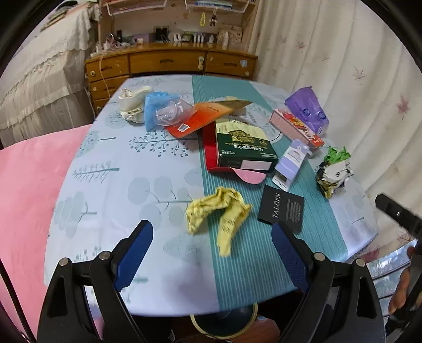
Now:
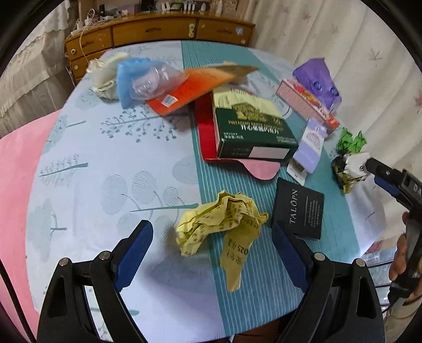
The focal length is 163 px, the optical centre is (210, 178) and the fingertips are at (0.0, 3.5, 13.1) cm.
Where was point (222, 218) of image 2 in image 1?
[217, 202]
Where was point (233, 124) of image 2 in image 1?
[229, 145]
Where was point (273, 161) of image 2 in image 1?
[260, 172]
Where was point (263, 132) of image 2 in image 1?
[251, 150]
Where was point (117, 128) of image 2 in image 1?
[143, 145]
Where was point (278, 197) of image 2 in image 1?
[263, 198]
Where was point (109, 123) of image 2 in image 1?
[135, 141]
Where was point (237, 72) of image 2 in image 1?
[235, 106]
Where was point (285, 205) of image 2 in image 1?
[269, 204]
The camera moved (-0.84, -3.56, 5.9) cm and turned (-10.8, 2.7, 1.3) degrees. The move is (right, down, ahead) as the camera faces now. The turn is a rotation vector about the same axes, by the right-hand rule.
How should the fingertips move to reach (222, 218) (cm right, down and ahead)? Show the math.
Match in image 1: (217, 202)
Lens distortion: small
With the camera's turn undone = (217, 202) rotated by (10.8, -2.7, -1.3) degrees = (209, 171)
Shift in y = 171 - 218 = -47 px
Pixels from centre = 171 - 178 = -7 px
Depth = (focal length * move down - pixels from centre * move ahead) / shift = (163 * (-3.56) - (-7) * 5.9) / (-47) = (-580.28 - (-41.3)) / (-47) = -538.98 / (-47) = 11.5 cm
Right of the camera = (x - centre x) * depth / focal length = (222 - 210) * 11.5 / 163 = 0.8 cm
Down from the camera = (y - centre y) * depth / focal length = (218 - 178) * 11.5 / 163 = 2.8 cm
From the fingertips = (right, down, depth) - fingertips = (0.8, 2.8, 11.5) - (0.0, 3.5, 13.1) = (0.8, -0.7, -1.6) cm
If I closed now, would that point be between the fingertips? yes
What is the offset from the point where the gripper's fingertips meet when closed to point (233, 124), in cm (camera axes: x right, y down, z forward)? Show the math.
Match in image 1: (229, 145)
Lens distortion: small
With the camera's turn undone = (229, 145) rotated by (10.8, -2.7, -1.3) degrees = (221, 111)
Shift in y = 111 - 124 = -13 px
Pixels from centre = 111 - 178 = -67 px
Depth = (focal length * move down - pixels from centre * move ahead) / shift = (163 * (-3.56) - (-67) * 5.9) / (-13) = (-580.28 - (-395.3)) / (-13) = -184.98 / (-13) = 14.2 cm
Right of the camera: about 2.2 cm
Down from the camera: about -4.9 cm
From the fingertips = (right, down, depth) - fingertips = (2.2, -4.9, 14.2) - (0.0, 3.5, 13.1) = (2.2, -8.4, 1.1) cm
If I closed now, would that point be between the fingertips? no
